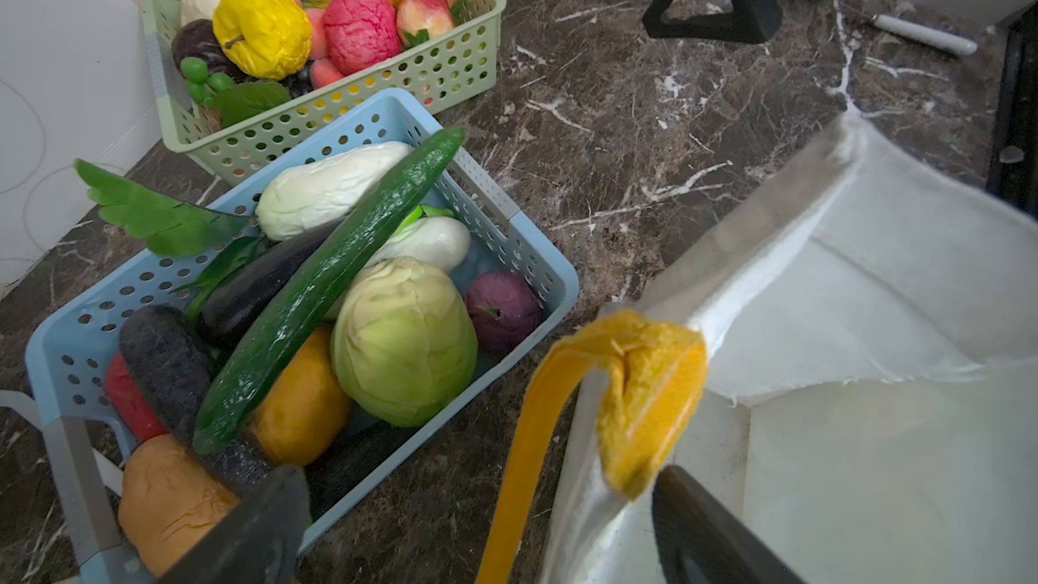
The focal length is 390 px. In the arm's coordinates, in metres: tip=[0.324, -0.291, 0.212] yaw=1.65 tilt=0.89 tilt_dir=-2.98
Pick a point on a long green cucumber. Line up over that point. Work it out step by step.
Long green cucumber: at (283, 327)
Where the gripper would land: (504, 465)
Offset right in the image ≈ -0.122 m
Offset up in the image ≈ 0.070 m
Image right, in the arm's axes = (cos(yaw), sin(yaw)) = (cos(1.65), sin(1.65)) = (-0.079, 0.997)
Image up, in the arm's axes = (-sin(yaw), cos(yaw)) = (-0.997, -0.079)
Move = offset right × image right + offset up × image up = -0.122 × (-0.079, 0.997) + 0.070 × (-0.997, -0.079) = (-0.060, -0.127) m
Target = tip + move = (0.324, -0.291) + (-0.060, -0.127) = (0.264, -0.418) m
Length of the move = √((-0.060)² + (-0.127)²) = 0.140 m
Lined up already (within 0.02 m)? 0.140 ≥ 0.02, so no
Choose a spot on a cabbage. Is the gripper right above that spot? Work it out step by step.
Cabbage: at (404, 339)
Where the gripper would land: (504, 465)
Offset right in the image ≈ -0.049 m
Offset up in the image ≈ 0.061 m
Image right, in the arm's axes = (cos(yaw), sin(yaw)) = (cos(1.65), sin(1.65)) = (-0.079, 0.997)
Image up, in the arm's axes = (-sin(yaw), cos(yaw)) = (-0.997, -0.079)
Move = offset right × image right + offset up × image up = -0.049 × (-0.079, 0.997) + 0.061 × (-0.997, -0.079) = (-0.057, -0.054) m
Target = tip + move = (0.324, -0.291) + (-0.057, -0.054) = (0.267, -0.345) m
Length of the move = √((-0.057)² + (-0.054)²) = 0.079 m
Lined up (within 0.02 m)? 0.079 ≥ 0.02, so no
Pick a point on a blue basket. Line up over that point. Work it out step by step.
Blue basket: at (72, 346)
Where the gripper would land: (504, 465)
Offset right in the image ≈ -0.288 m
Offset up in the image ≈ 0.071 m
Image right, in the arm's axes = (cos(yaw), sin(yaw)) = (cos(1.65), sin(1.65)) = (-0.079, 0.997)
Image up, in the arm's axes = (-sin(yaw), cos(yaw)) = (-0.997, -0.079)
Move = offset right × image right + offset up × image up = -0.288 × (-0.079, 0.997) + 0.071 × (-0.997, -0.079) = (-0.048, -0.293) m
Target = tip + move = (0.324, -0.291) + (-0.048, -0.293) = (0.276, -0.584) m
Length of the move = √((-0.048)² + (-0.293)²) = 0.297 m
Lined up already (within 0.02 m)? 0.297 ≥ 0.02, so no
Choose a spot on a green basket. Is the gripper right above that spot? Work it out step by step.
Green basket: at (443, 70)
Where the gripper would land: (504, 465)
Offset right in the image ≈ -0.043 m
Offset up in the image ≈ 0.302 m
Image right, in the arm's axes = (cos(yaw), sin(yaw)) = (cos(1.65), sin(1.65)) = (-0.079, 0.997)
Image up, in the arm's axes = (-sin(yaw), cos(yaw)) = (-0.997, -0.079)
Move = offset right × image right + offset up × image up = -0.043 × (-0.079, 0.997) + 0.302 × (-0.997, -0.079) = (-0.298, -0.067) m
Target = tip + move = (0.324, -0.291) + (-0.298, -0.067) = (0.026, -0.358) m
Length of the move = √((-0.298)² + (-0.067)²) = 0.305 m
Lined up (within 0.02 m)? 0.305 ≥ 0.02, so no
